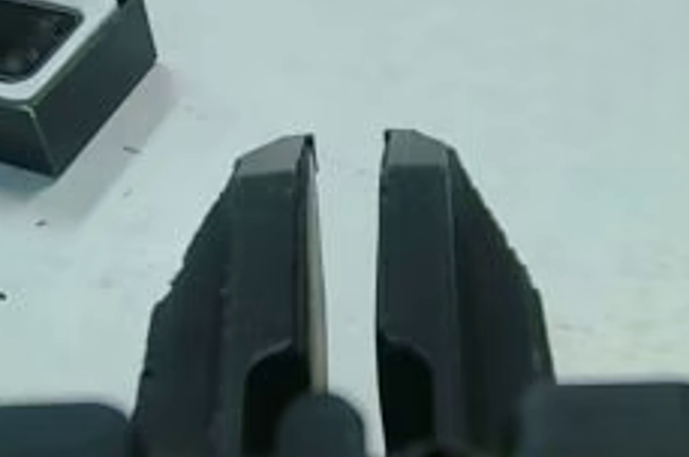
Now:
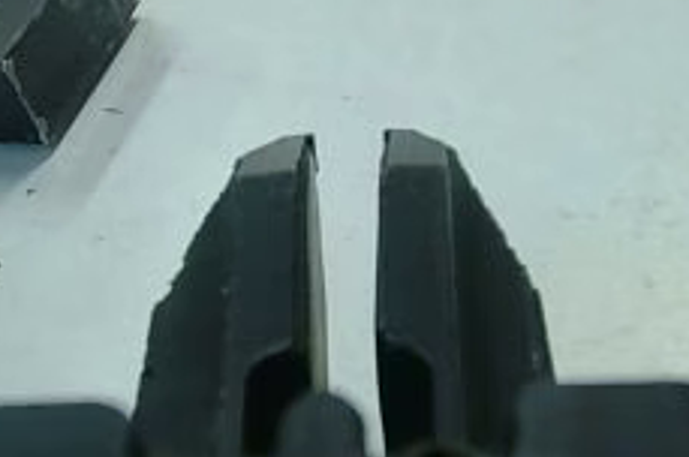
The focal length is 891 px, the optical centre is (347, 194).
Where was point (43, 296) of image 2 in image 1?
[46, 334]
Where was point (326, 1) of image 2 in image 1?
[348, 68]
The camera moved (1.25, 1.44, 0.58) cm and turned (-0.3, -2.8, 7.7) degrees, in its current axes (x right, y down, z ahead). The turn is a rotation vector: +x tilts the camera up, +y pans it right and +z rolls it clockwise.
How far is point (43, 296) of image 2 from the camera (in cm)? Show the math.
Same point in image 1: (46, 334)
Lens distortion: small
Corrected for the turn = (46, 334) rotated by (0.3, 2.8, -7.7) degrees = (115, 363)
Disparity in x = 115 - 43 = 72 px
Pixels from centre = 115 - 347 = -232 px
Depth = (focal length × move right - pixels from centre × move ahead) / disparity = (891 × 1.25 - (-232) × 0.58) / 72 = (1113.75 - (-134.56)) / 72 = 1248.31 / 72 = 17.3 cm
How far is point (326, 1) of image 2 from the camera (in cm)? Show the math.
Same point in image 1: (348, 68)
Lens distortion: small
Corrected for the turn = (348, 68) rotated by (0.3, 2.8, -7.7) degrees = (374, 61)
Disparity in y = 61 - 1 = 60 px
Pixels from centre = 61 - 194 = -133 px
Depth = (focal length × move down - pixels from centre × move ahead) / disparity = (891 × 1.44 - (-133) × 0.58) / 60 = (1283.04 - (-77.14)) / 60 = 1360.18 / 60 = 22.7 cm
